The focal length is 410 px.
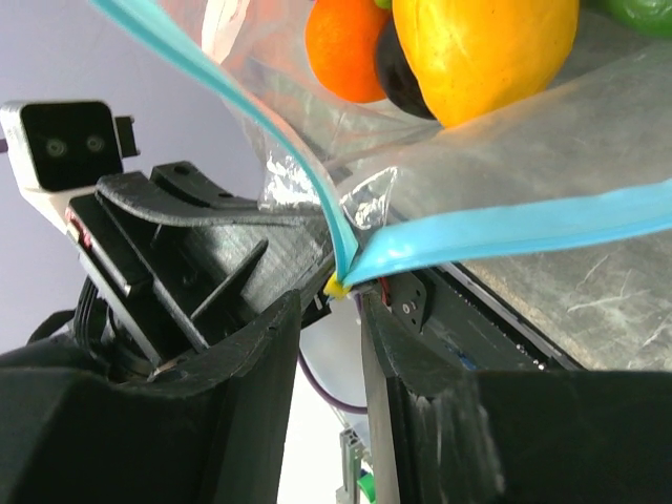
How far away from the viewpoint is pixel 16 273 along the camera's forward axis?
54.3 centimetres

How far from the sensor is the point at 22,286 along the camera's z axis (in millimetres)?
555

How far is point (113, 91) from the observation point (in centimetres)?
48.9

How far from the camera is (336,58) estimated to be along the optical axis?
0.773 feet

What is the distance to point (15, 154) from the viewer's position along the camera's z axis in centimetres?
19.4

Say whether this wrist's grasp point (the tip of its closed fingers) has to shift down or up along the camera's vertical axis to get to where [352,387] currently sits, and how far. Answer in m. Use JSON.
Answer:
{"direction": "down", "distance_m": 0.210}

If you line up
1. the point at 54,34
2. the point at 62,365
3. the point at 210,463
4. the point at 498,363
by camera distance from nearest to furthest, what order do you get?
1. the point at 210,463
2. the point at 62,365
3. the point at 498,363
4. the point at 54,34

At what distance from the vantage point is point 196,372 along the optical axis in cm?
7.8

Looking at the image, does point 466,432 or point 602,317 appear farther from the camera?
point 602,317

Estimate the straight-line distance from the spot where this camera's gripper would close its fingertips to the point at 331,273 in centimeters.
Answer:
1.1

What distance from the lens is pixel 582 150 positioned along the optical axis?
207 millimetres

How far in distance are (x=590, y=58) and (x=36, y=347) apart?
1.011ft

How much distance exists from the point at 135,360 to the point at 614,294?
259mm

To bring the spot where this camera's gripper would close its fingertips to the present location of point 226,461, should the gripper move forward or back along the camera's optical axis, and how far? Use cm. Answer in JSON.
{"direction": "back", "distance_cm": 8.3}

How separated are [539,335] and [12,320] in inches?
26.35

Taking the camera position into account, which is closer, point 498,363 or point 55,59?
point 498,363

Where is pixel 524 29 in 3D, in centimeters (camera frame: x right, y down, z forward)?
(6.3, -7.7, 14.3)

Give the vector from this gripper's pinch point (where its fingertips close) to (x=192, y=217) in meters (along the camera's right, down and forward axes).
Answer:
(-0.056, -0.031, 0.016)

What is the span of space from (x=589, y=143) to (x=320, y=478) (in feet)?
3.214

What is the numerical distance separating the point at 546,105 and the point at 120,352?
26.3 centimetres

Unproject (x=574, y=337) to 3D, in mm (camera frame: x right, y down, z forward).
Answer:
(143, 54, 253)

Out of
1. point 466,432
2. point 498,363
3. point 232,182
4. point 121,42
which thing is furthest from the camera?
point 232,182

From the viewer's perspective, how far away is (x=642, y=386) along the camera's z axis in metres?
0.033

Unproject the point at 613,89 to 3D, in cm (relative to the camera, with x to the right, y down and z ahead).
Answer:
(12.2, -7.2, 18.4)

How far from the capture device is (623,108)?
7.22 inches

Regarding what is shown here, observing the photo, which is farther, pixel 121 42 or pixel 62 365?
pixel 121 42

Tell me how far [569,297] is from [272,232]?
190 mm
